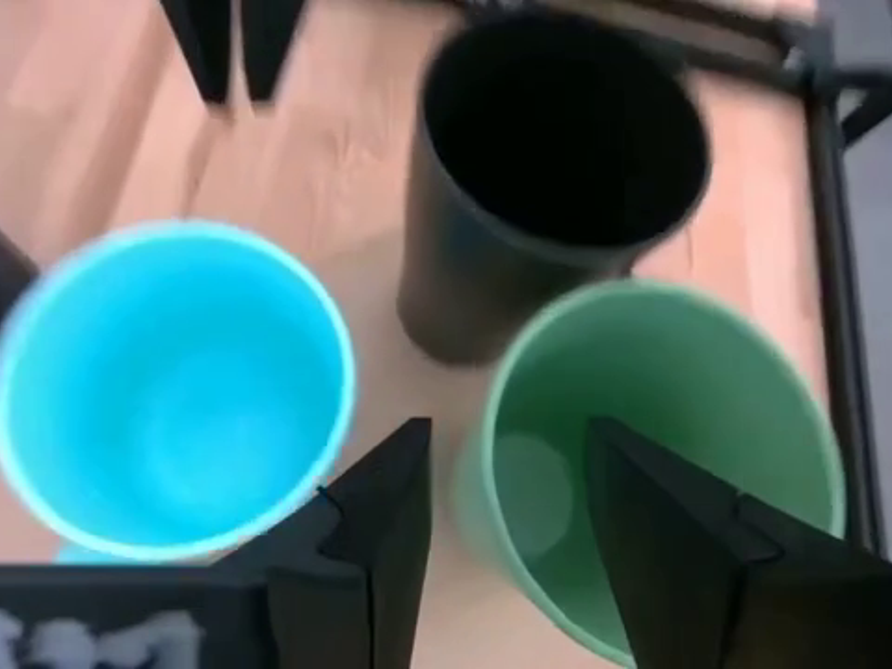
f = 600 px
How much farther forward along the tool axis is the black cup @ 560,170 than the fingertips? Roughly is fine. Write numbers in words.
Eleven centimetres
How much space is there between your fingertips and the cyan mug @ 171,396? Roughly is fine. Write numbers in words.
Seventeen centimetres
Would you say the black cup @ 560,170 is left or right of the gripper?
Right
